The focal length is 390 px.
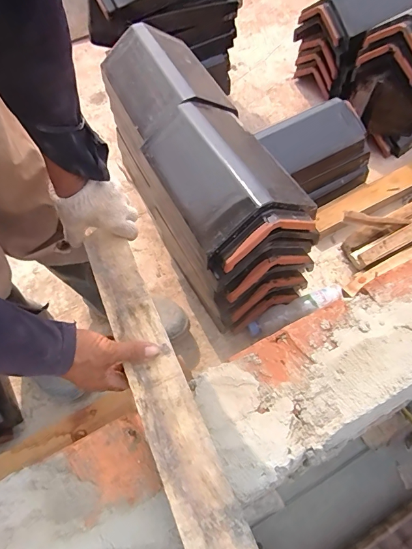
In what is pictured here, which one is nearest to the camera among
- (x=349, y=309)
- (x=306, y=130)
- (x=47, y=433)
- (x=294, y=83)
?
(x=349, y=309)

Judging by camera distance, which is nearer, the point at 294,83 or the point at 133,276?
the point at 133,276

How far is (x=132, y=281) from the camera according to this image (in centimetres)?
55.6

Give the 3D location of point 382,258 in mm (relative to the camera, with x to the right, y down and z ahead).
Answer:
(398, -36, 870)

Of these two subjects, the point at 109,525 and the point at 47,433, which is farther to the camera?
the point at 47,433

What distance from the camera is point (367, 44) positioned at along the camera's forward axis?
3.438ft

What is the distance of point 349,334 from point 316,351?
5.6 cm

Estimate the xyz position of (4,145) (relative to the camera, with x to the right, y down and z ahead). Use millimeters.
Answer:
(-282, -181, 539)

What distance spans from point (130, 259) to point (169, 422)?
24.9cm

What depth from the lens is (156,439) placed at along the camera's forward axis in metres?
0.43

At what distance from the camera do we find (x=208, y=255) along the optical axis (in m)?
0.64

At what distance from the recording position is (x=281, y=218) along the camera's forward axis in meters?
0.62

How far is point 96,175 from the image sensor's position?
519mm

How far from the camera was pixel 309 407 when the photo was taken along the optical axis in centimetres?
48.7

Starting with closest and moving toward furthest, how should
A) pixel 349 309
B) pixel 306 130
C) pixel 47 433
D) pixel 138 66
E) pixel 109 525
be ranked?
pixel 109 525, pixel 349 309, pixel 47 433, pixel 138 66, pixel 306 130

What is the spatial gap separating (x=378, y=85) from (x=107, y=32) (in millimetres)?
740

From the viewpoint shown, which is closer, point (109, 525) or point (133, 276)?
point (109, 525)

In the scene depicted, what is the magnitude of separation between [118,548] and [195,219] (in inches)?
18.51

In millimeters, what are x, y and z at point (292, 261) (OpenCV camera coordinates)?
(163, -24, 726)

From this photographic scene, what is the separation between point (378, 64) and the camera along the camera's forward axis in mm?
1044

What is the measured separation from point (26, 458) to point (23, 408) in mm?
139

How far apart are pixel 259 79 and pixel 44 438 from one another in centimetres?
132.1

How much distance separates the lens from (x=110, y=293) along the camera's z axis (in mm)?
543
